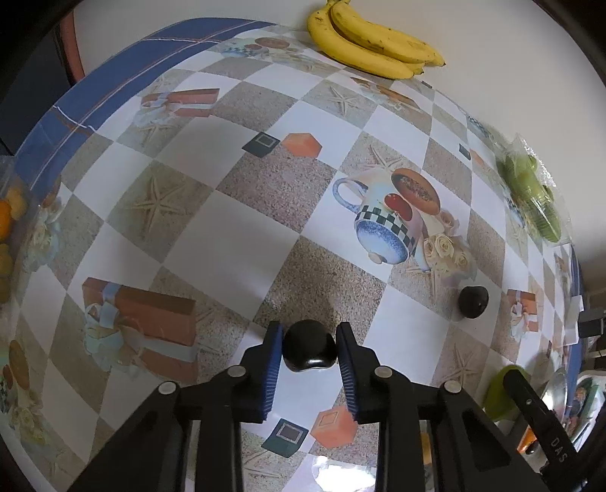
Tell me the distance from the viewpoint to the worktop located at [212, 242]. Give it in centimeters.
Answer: 13.4 centimeters
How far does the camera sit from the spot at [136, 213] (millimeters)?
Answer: 127 millimeters
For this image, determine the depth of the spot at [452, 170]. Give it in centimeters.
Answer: 19.8 centimeters
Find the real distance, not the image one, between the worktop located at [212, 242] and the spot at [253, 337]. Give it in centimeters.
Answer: 6.2 centimeters
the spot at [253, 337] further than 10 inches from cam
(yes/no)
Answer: no
